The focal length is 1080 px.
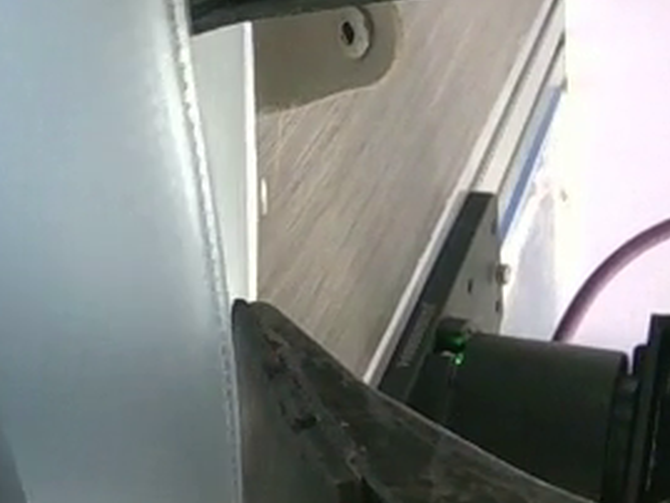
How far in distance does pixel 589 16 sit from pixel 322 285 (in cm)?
38.7

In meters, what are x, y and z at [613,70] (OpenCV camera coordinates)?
(0.152, -0.103, 0.647)

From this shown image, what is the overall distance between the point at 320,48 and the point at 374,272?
155 millimetres

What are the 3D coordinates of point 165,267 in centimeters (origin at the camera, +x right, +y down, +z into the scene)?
(-1.8, 0.2, 11.0)

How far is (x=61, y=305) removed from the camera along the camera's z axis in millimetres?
108

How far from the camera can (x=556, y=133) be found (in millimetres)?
617

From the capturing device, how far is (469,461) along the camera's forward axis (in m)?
0.093

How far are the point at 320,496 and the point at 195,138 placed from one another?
0.038m

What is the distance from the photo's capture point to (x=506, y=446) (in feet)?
1.182

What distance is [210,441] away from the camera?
12.0 cm

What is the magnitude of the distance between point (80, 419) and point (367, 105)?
0.223 meters

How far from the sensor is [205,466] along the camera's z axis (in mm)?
121

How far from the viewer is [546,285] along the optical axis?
0.635m

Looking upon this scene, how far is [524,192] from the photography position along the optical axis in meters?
0.546

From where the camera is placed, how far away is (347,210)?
12.51 inches

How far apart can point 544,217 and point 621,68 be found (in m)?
0.107

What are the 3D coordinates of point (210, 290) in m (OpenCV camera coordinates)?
(-0.013, 0.004, 0.114)
